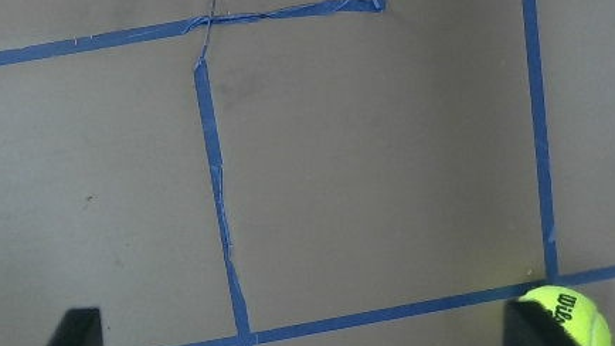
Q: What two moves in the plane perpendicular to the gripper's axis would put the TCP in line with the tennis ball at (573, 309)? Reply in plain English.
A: Move 207 millimetres right and 128 millimetres down.
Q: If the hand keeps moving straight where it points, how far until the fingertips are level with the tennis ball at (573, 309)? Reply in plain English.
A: Roughly 280 millimetres ahead of the tips.
